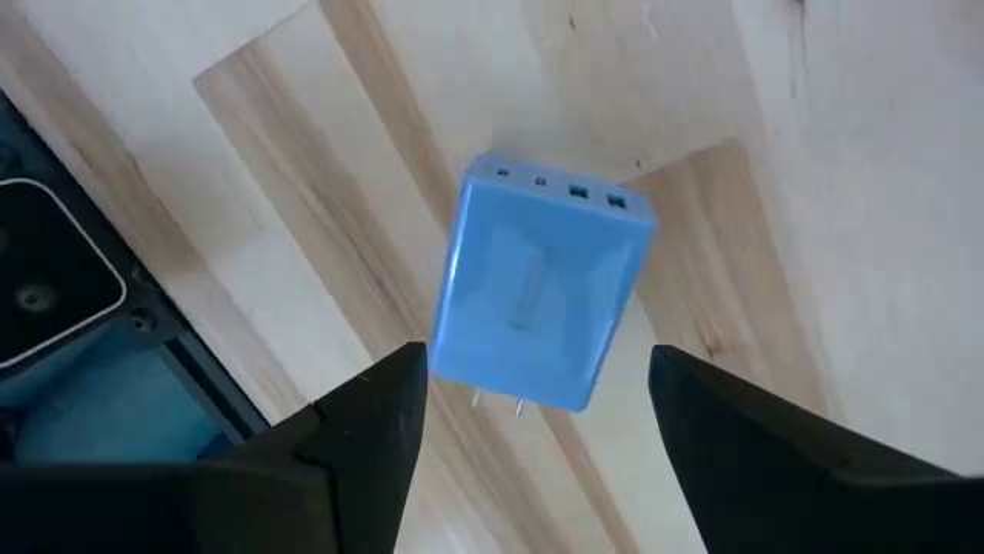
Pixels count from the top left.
Tell me the distance from the viewpoint to the light-blue block at (555, 230). Give it in cm. A rough figure will do. Say it as you would aloud.
Answer:
Eleven centimetres
How far must the end effector travel sideways and vertically to aim directly at the light-blue block at (555, 230)? Give it in cm. A rough figure will do. Say it as you would aloud.
Answer:
Right by zero centimetres; up by three centimetres
